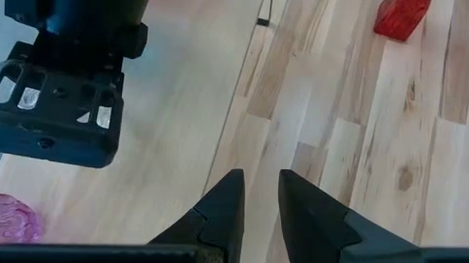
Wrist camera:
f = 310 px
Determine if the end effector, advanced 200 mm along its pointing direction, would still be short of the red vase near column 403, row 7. yes
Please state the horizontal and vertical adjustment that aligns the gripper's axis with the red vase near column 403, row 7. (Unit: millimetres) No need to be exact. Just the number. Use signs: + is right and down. [217, -68]
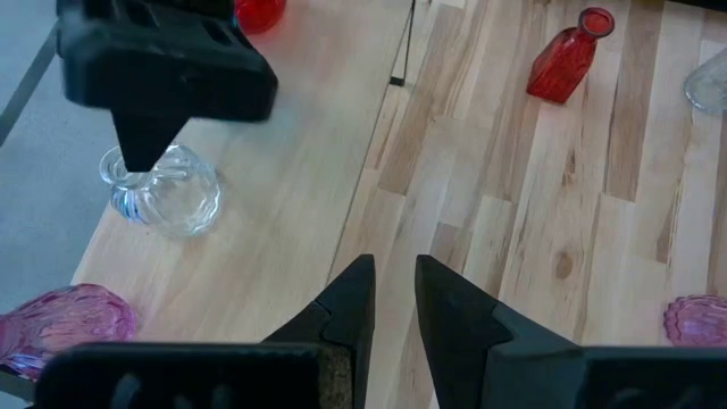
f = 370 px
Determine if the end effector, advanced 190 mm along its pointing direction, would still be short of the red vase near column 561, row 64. yes
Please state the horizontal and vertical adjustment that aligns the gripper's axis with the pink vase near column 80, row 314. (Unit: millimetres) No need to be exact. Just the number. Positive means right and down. [-194, 89]
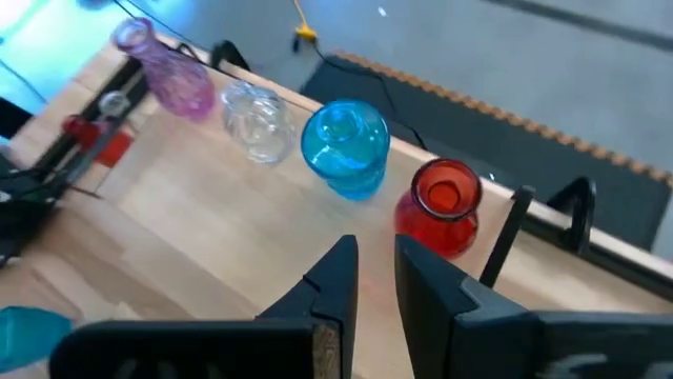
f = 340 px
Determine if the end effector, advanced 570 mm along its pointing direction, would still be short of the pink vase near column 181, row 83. no
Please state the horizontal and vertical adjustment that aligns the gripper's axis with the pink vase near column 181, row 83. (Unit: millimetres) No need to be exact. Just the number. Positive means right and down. [-177, -35]
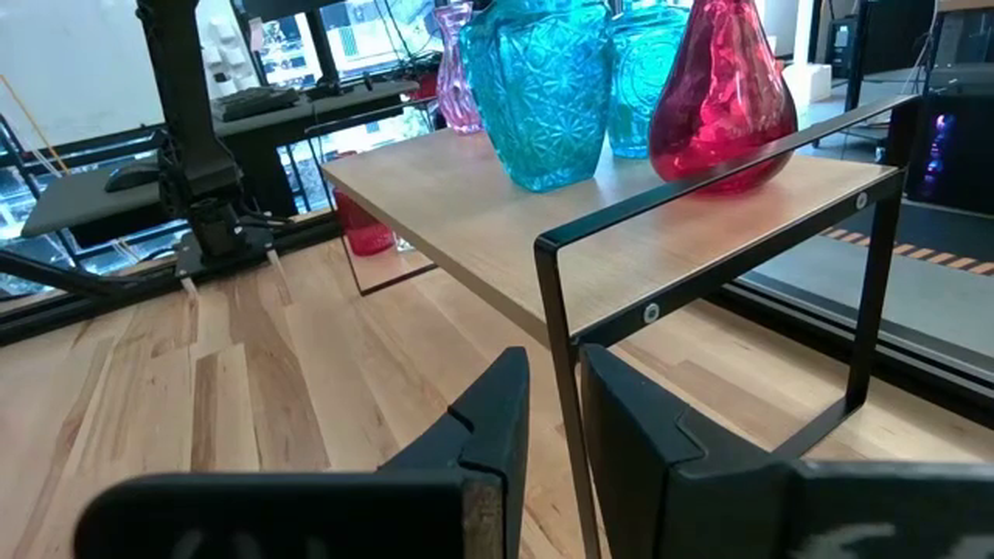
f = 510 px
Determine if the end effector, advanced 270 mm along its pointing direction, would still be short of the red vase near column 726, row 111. no
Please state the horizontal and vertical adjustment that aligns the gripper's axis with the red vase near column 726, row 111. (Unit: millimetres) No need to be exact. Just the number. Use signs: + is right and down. [88, -47]
